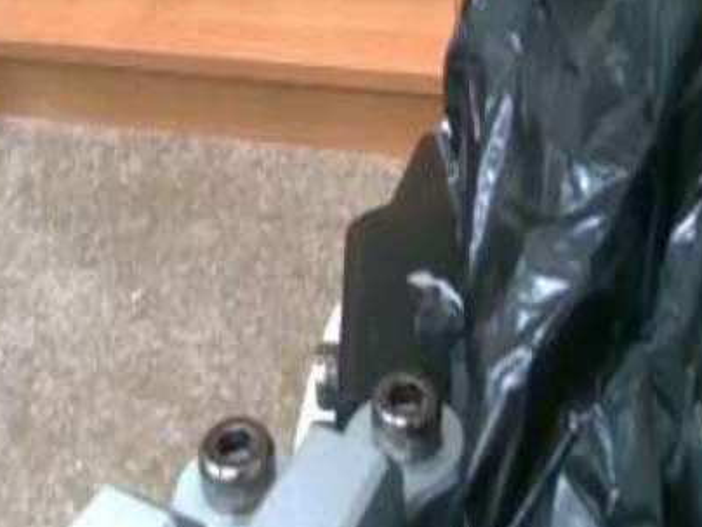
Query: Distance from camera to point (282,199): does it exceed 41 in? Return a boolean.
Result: False
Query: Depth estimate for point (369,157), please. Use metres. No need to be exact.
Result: Approximately 0.57 m
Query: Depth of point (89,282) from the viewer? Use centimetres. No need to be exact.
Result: Approximately 55 cm
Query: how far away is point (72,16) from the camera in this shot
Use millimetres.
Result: Approximately 584 mm
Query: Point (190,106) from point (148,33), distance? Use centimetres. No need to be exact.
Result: Approximately 5 cm
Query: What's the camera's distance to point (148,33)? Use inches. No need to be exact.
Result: Approximately 22 in
